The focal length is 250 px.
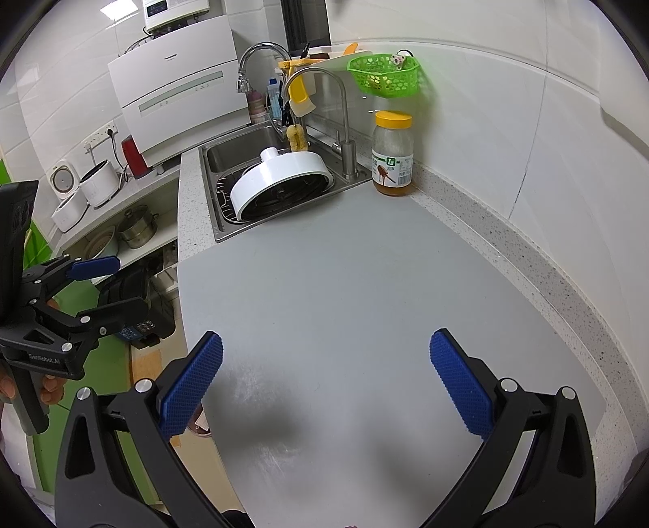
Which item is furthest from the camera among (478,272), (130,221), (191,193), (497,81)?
(130,221)

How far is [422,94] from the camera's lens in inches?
15.07

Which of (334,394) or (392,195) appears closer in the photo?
(334,394)

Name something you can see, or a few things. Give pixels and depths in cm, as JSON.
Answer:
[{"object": "mat", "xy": [344, 304], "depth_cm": 35.5}]

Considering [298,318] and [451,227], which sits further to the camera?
[451,227]

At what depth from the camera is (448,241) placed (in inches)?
16.23

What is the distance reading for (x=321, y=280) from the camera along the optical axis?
0.389 meters

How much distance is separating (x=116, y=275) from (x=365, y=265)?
1.542 m

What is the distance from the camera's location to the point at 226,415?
0.259 m

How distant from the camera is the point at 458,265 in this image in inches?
14.80

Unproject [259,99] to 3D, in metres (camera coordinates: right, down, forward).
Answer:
(-0.312, -0.782, 0.980)

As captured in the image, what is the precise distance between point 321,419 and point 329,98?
83.9cm

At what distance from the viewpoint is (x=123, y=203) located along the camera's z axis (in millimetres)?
893

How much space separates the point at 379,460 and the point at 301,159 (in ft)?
1.608

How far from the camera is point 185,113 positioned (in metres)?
0.812

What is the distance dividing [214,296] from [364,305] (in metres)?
0.243

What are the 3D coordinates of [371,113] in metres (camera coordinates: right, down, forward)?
(0.120, -0.386, 0.553)

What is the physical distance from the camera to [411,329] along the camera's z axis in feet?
1.037
